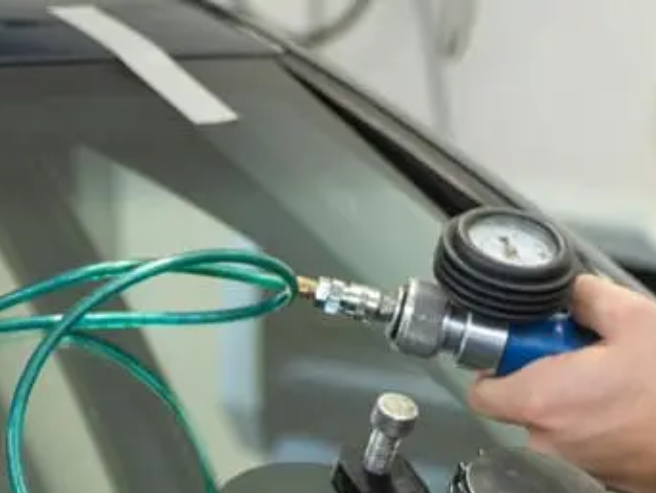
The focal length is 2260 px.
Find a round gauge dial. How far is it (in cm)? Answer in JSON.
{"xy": [505, 265], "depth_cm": 85.9}
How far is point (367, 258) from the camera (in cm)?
110.8
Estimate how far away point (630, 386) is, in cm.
89.7
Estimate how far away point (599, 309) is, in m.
0.893
